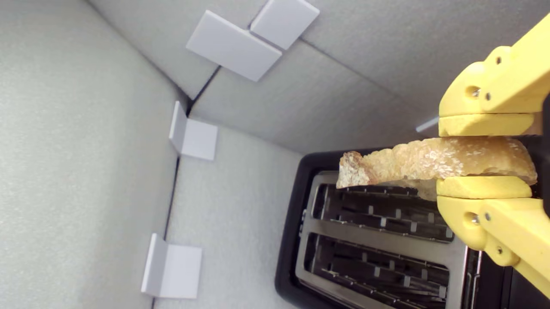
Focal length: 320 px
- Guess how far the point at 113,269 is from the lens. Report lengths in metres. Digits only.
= 0.373
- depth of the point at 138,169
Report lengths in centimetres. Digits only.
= 45.2
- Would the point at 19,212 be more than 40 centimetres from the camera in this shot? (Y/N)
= N.
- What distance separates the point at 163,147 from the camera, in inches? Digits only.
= 20.9
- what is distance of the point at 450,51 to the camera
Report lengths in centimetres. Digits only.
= 46.6
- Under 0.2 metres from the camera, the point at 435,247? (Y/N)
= N.
